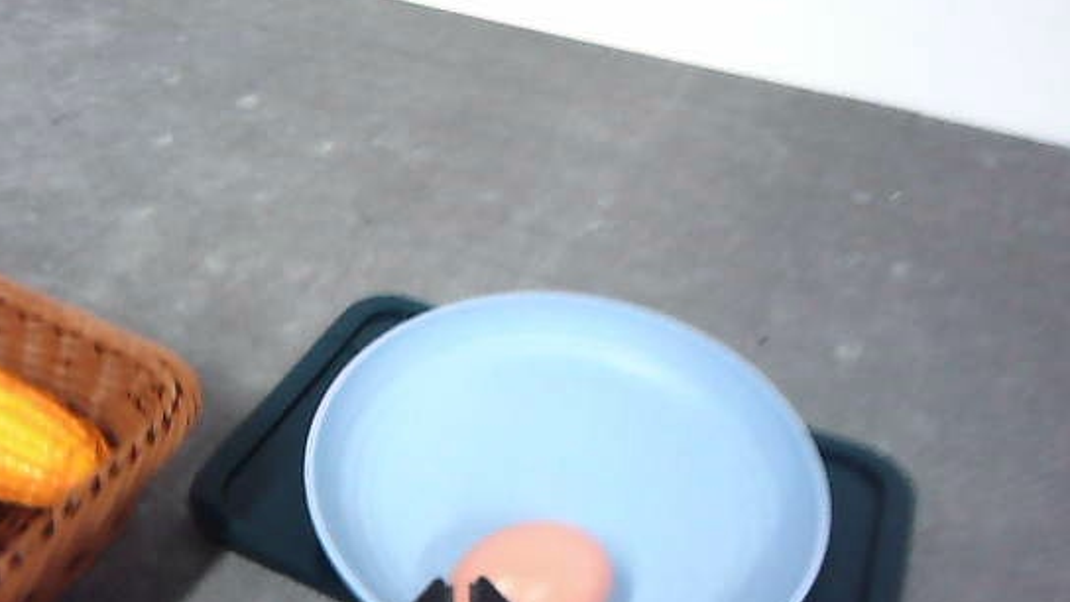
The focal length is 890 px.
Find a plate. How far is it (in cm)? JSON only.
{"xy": [591, 412], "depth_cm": 39.2}
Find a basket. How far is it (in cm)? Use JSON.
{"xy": [10, 559], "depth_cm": 27.1}
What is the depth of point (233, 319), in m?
0.446
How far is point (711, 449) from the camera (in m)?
0.373
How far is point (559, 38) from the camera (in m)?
0.691
